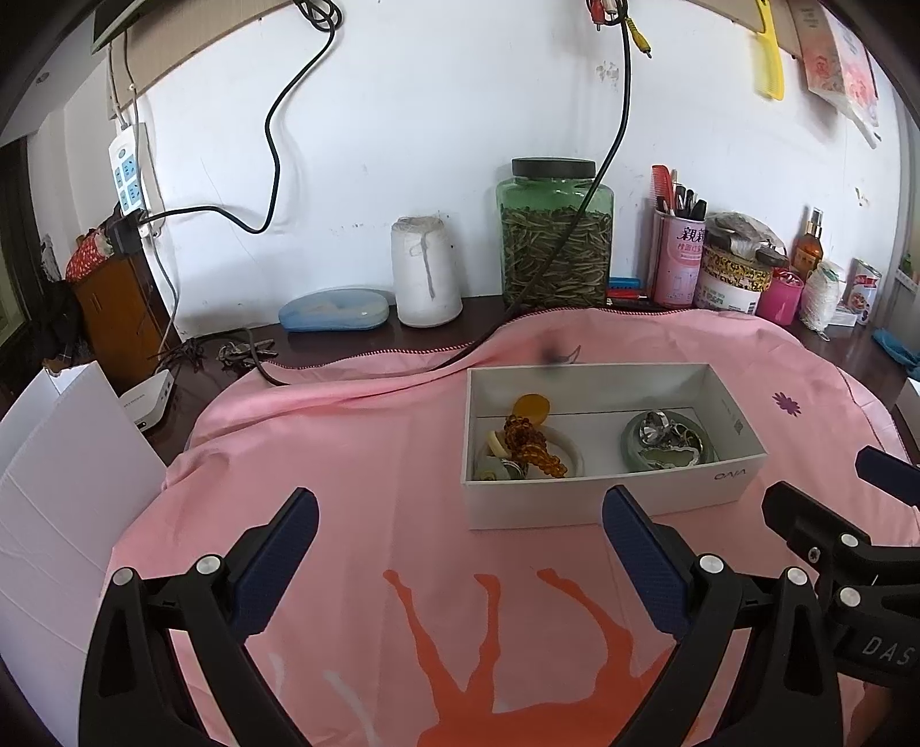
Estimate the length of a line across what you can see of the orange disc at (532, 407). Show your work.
Actual size ≈ 2.4 cm
Edge pixels: (516, 399), (547, 415)
Apparent size = √((547 - 516)² + (415 - 399)²) = 35 px
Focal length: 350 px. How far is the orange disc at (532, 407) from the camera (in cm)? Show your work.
Depth = focal length × actual size / apparent size = 350 × 2.4 / 35 = 24.0 cm
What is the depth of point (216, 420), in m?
0.263
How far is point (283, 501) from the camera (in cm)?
21.8
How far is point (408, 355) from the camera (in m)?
0.303
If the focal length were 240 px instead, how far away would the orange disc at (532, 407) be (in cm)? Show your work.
Depth = focal length × actual size / apparent size = 240 × 2.4 / 35 = 16.5 cm
